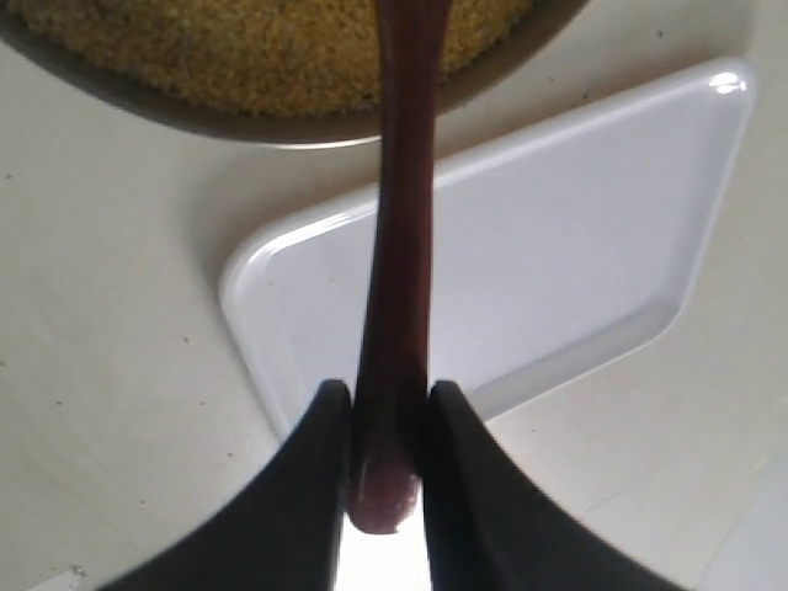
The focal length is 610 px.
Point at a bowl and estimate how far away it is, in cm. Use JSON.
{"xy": [310, 134], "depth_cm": 13.1}
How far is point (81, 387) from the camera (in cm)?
23.3
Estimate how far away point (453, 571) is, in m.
0.081
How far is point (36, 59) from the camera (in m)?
0.102
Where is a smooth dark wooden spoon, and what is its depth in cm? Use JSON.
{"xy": [411, 25], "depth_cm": 10.5}
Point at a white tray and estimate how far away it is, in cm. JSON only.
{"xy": [573, 221], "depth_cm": 30.2}
